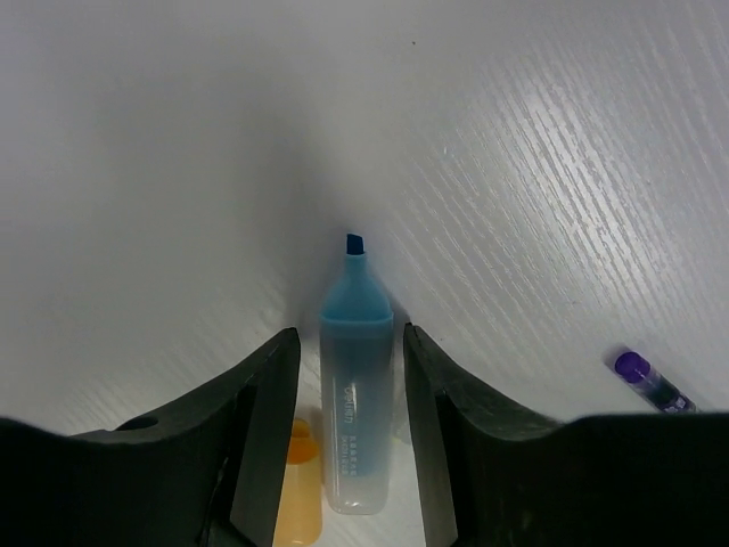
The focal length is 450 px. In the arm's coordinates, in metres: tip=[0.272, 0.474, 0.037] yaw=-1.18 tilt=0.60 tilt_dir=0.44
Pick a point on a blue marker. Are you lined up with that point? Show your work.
Blue marker: pixel (358, 331)
Where the gripper would land if lowered vertically: (350, 335)
Offset right in the image ≈ 0.003 m
Offset up in the image ≈ 0.004 m
Image right, in the arm's axes = (cos(yaw), sin(yaw)) = (cos(-1.18), sin(-1.18)) = (0.381, -0.925)
Image up, in the arm's axes = (-sin(yaw), cos(yaw)) = (0.925, 0.381)
Move = offset right · image right + offset up · image up = 0.003 · (0.381, -0.925) + 0.004 · (0.925, 0.381) = (0.005, -0.001) m
Target = tip + move = (0.272, 0.474) + (0.005, -0.001) = (0.277, 0.473) m
Length of the move = √(0.005² + (-0.001)²) = 0.005 m
Lined up (within 0.02 m)? 0.005 < 0.02, so yes
